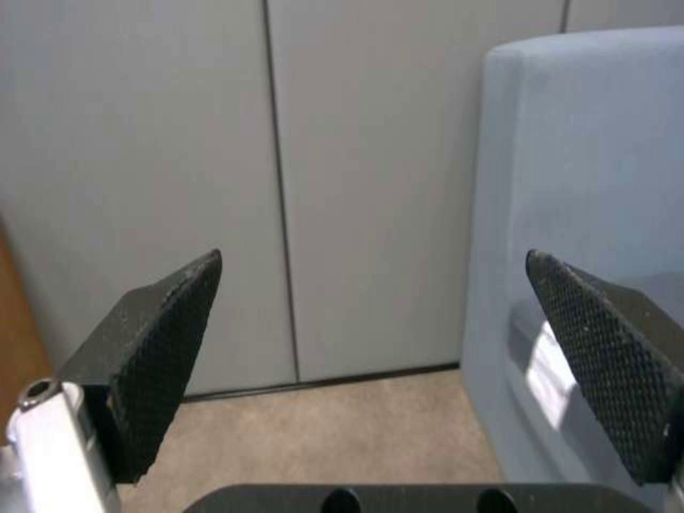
Need depth of the point at (334, 167) from the camera.
Seen from the camera, the point at (334, 167) lies at a depth of 0.655 m.
Which object, the point at (271, 372) or the point at (485, 317), has more distance to the camera?
From the camera's viewpoint, the farther of the point at (271, 372) and the point at (485, 317) is the point at (271, 372).
Tell which is farther away: the point at (330, 311) or the point at (512, 388).
Comparing how far the point at (330, 311) and the point at (512, 388) are from the camera, the farther is the point at (330, 311).
What's the distance to the point at (44, 355) from the camera position?
Measured from the camera, the point at (44, 355) is 0.683 m away.
Is distance camera to the point at (33, 335) smaller than 0.92 m? Yes or no?
Yes
I'm wondering how far the point at (334, 167) is from the point at (485, 317).
Taking depth into account, the point at (485, 317) and the point at (334, 167) are 0.348 m apart.
